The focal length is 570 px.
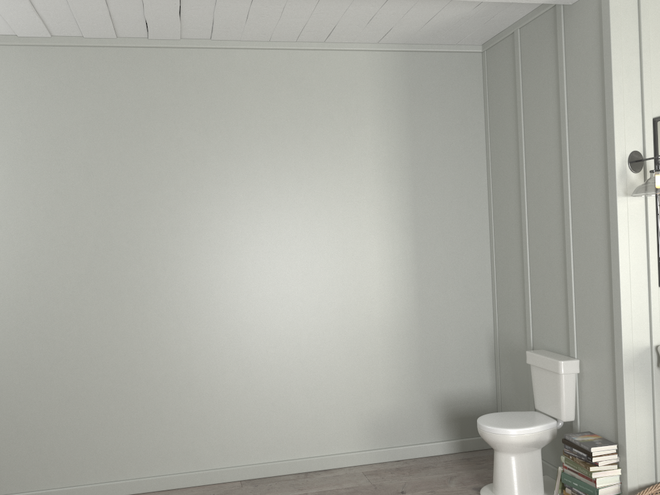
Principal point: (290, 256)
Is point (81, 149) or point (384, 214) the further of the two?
point (384, 214)

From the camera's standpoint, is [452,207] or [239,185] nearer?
[239,185]

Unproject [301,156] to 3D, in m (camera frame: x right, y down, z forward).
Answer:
(0.08, -0.65, 3.68)

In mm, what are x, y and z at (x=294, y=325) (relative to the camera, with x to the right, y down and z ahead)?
(26, 449, 3684)

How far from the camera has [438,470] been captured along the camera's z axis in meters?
3.62

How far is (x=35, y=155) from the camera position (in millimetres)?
3374

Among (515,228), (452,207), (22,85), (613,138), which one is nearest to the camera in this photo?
(613,138)

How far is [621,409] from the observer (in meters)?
2.82

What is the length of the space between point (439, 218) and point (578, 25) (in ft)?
4.56

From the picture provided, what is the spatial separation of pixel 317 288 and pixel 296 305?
180 millimetres

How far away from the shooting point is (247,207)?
3618 mm

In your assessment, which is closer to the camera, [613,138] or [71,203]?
[613,138]

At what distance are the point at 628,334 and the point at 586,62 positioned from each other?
4.59 ft

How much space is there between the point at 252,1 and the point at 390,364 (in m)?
2.38

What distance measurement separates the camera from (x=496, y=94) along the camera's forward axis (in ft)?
12.4

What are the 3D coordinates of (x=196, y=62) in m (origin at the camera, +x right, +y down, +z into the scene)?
(-0.58, -1.20, 3.55)

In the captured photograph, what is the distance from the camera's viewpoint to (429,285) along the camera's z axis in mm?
3858

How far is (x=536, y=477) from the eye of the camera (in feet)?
10.4

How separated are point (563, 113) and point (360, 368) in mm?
1952

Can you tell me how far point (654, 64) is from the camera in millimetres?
2815

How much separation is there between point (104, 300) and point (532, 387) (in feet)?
8.82

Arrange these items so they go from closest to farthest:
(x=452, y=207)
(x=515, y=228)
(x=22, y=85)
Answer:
1. (x=22, y=85)
2. (x=515, y=228)
3. (x=452, y=207)

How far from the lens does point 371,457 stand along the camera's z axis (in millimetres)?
3779
